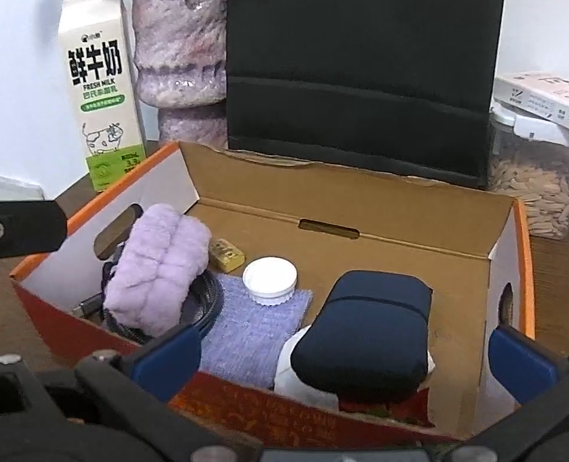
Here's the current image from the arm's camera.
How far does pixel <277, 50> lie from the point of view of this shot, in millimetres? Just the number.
390
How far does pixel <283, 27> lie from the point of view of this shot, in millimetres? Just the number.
373
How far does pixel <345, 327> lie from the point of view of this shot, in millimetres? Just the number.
243
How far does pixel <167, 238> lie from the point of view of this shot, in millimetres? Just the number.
310
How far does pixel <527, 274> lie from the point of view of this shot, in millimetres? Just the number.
246
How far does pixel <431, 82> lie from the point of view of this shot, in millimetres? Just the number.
342
